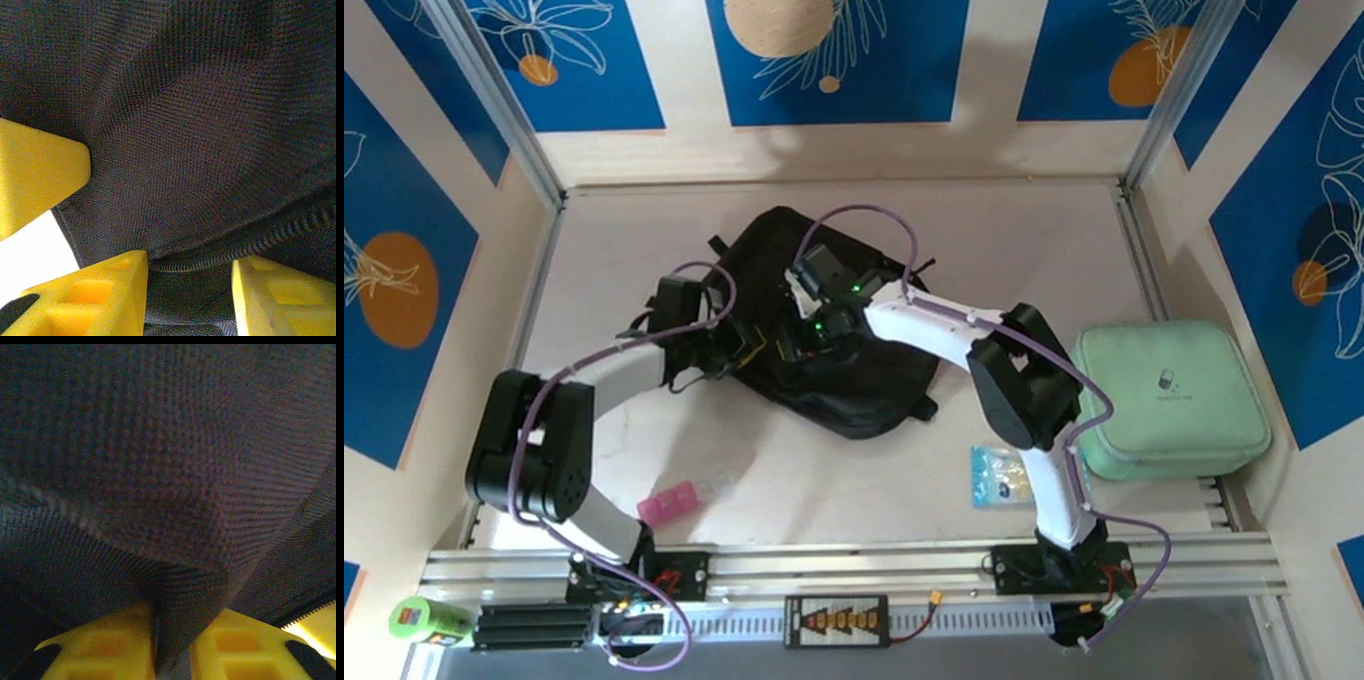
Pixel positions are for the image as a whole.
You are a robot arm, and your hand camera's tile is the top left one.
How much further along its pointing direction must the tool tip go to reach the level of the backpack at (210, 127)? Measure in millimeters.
6mm.
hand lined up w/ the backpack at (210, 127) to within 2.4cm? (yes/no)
No.
